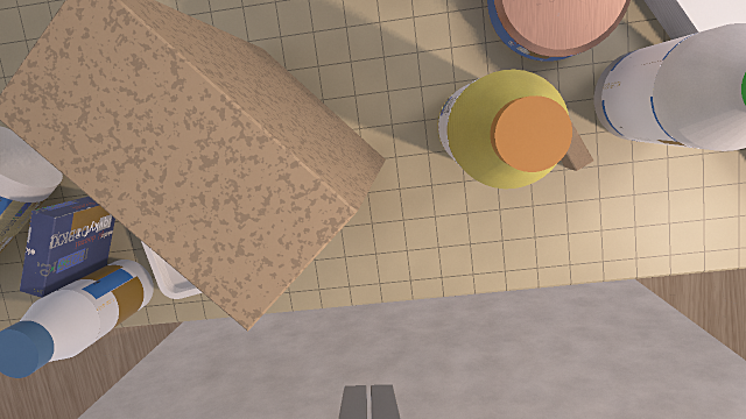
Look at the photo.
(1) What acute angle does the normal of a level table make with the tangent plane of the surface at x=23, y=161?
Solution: 0°
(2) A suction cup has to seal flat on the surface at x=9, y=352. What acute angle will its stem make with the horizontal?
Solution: 90°
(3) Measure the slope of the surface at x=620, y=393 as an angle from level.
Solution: 90°
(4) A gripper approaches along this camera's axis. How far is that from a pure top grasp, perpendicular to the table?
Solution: 11°
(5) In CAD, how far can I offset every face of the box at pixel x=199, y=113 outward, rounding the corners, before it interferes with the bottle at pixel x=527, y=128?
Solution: 41 mm
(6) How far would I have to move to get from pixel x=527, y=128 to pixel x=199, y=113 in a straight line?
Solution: 123 mm
